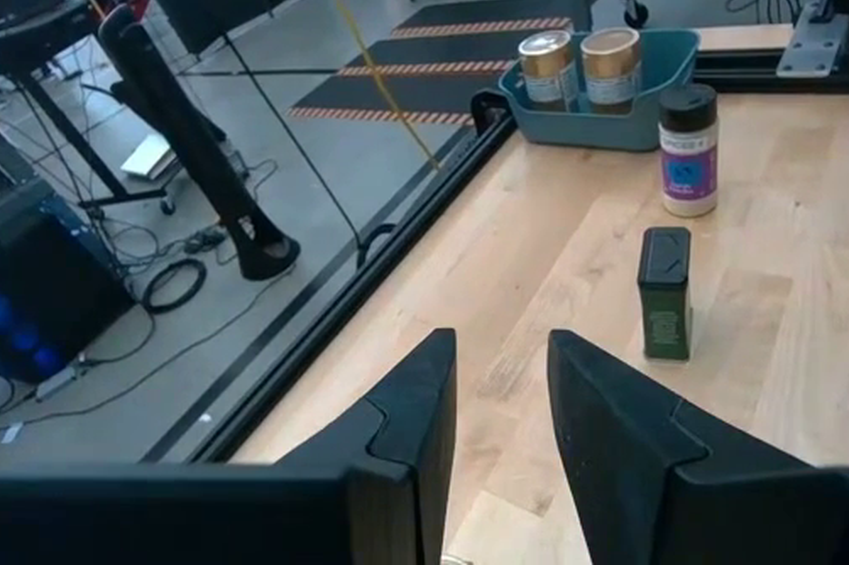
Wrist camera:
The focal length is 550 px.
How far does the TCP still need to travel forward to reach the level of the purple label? 371 mm
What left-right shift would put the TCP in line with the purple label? right: 192 mm
